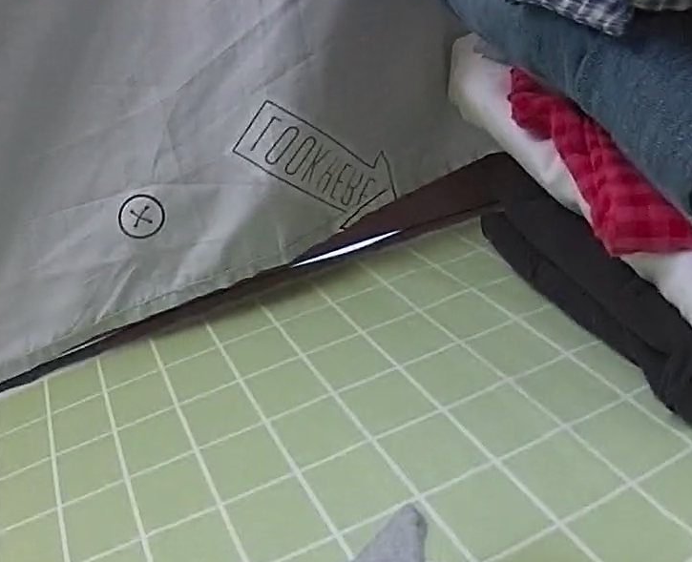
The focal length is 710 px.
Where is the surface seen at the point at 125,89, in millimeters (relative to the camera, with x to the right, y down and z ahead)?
(-134, -120, 410)

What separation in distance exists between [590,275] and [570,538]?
0.165 m

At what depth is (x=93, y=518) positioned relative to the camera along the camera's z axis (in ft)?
1.012

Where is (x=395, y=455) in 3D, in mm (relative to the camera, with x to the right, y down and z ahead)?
(22, 78, 311)

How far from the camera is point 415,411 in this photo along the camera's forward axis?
33.8 cm

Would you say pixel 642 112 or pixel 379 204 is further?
pixel 379 204

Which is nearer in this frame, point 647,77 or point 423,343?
point 647,77

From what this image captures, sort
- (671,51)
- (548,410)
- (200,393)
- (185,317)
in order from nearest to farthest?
(671,51), (548,410), (200,393), (185,317)

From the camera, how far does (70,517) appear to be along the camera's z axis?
12.29 inches

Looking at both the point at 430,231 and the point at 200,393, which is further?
the point at 430,231

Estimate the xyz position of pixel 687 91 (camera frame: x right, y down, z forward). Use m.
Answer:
(0.126, -0.077, 0.241)

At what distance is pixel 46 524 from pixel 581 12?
333 mm

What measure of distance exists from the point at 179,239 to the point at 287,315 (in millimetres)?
84

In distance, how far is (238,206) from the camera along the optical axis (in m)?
0.431

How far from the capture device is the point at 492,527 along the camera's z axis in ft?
0.856

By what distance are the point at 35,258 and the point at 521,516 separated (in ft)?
1.093

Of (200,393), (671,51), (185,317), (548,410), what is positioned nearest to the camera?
(671,51)

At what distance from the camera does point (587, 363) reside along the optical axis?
13.65 inches

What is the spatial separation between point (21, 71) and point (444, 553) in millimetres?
356

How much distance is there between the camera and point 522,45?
12.68 inches

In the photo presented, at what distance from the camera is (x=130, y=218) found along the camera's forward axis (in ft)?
1.405

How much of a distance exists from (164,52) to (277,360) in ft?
0.652

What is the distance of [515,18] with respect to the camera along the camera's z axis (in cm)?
31.3
